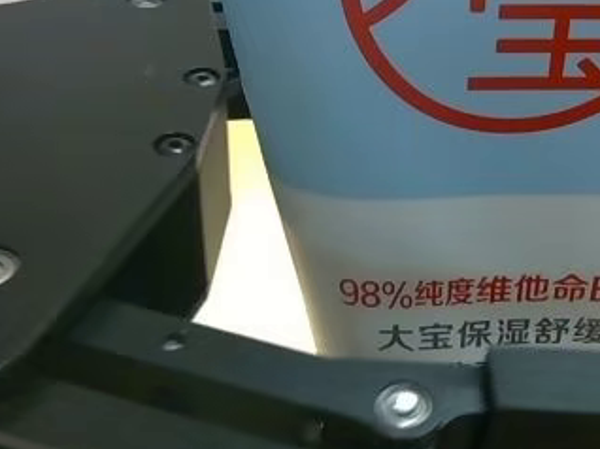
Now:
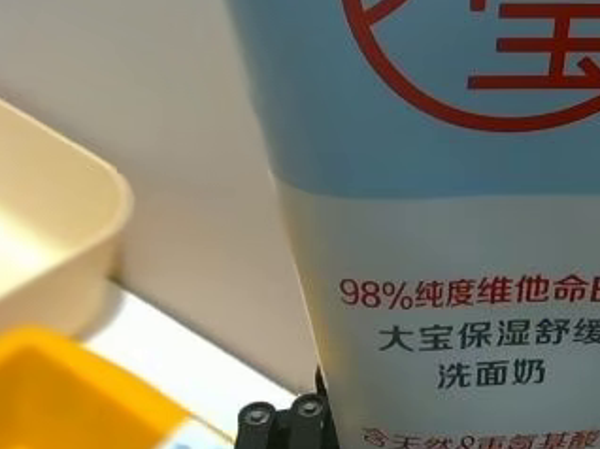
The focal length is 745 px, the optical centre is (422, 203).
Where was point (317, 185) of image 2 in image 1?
moved
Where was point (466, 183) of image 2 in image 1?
moved
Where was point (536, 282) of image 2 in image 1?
moved
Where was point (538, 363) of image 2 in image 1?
moved
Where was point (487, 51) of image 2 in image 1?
moved
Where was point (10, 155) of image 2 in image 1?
hidden
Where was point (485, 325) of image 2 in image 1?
moved
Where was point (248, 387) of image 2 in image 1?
out of view
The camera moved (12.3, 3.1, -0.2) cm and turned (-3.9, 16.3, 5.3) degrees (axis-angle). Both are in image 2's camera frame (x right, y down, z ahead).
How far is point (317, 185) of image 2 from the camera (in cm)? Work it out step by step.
In image 1: it moved, so can't triangulate
Depth ~ 9.4 cm
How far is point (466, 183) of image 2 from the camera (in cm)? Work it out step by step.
In image 1: it moved, so can't triangulate
Depth ~ 9.2 cm
